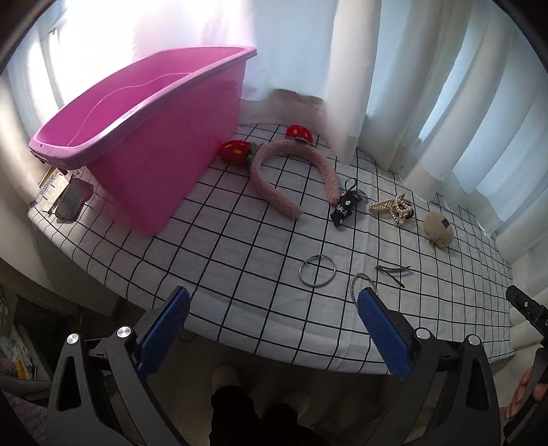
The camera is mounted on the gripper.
Q1. Is pixel x=418, y=158 at less than 26 in from the camera?
A1. yes

Q2. Find the depth of pixel x=265, y=265. Reply in plain English.
A2. The camera is 10.7 in from pixel x=265, y=265.

Q3. Along the viewing direction, how far away is pixel x=347, y=73? Reply in plain English.
A3. 10.2 in from the camera.

Q4. I'm checking: pixel x=335, y=363 further than 20 in from the camera?
A4. no

Q5. So how far away from us is pixel x=421, y=90 in this picture? Reply in plain English.
A5. About 9.0 in.

Q6. Any idea how far pixel x=316, y=188 is from pixel x=418, y=158? Reply in plain English.
A6. Roughly 9.3 in.

